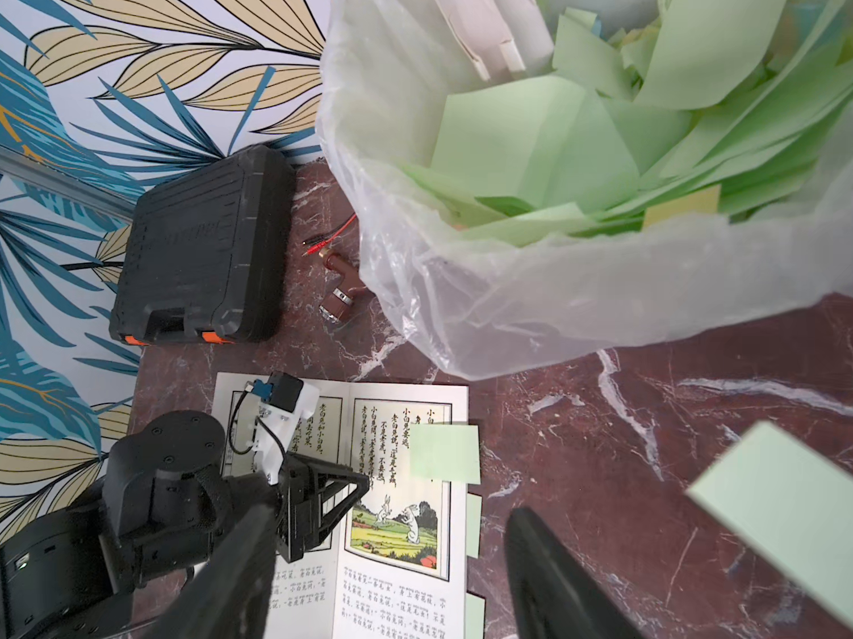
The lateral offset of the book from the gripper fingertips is 19 millimeters to the left.
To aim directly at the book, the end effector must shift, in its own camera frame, down.
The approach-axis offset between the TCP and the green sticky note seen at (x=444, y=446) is 239 millimeters.
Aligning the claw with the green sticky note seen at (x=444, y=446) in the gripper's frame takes 57 millimeters to the right and 217 millimeters down.
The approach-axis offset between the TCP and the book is 180 millimeters.
